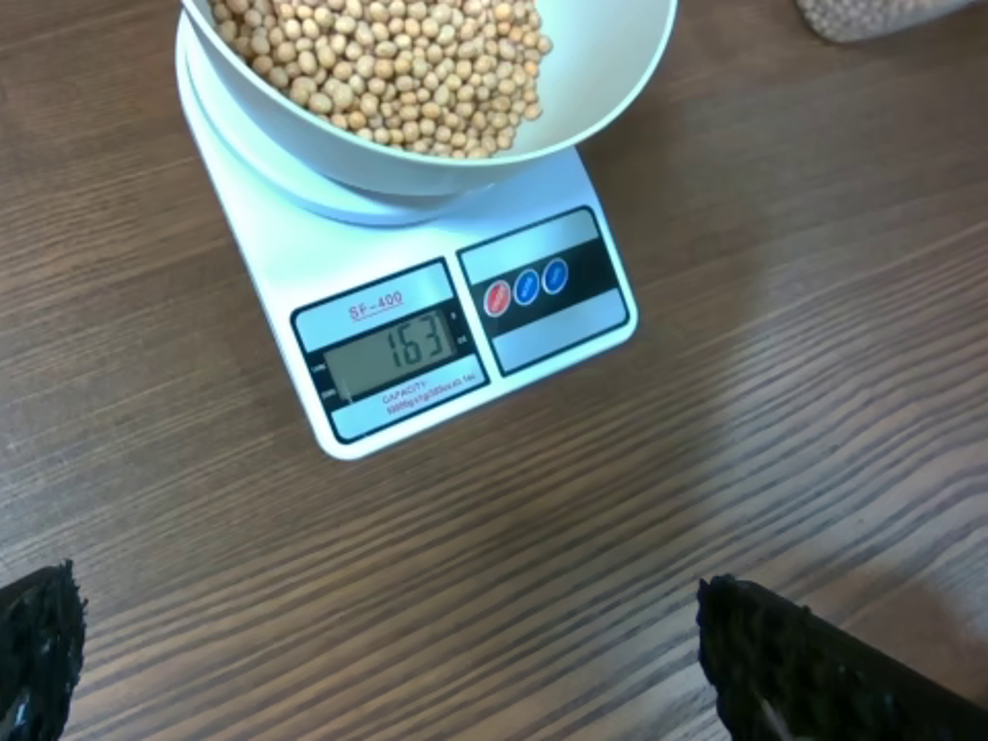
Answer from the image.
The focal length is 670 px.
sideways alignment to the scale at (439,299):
right by 1.3 centimeters
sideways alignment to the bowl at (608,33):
right by 7.3 centimeters
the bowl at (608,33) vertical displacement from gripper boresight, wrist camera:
up by 7.6 centimeters
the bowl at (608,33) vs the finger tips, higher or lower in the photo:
higher
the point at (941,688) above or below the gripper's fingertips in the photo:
below
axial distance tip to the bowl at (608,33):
19.9 centimeters
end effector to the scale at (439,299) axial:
18.4 centimeters
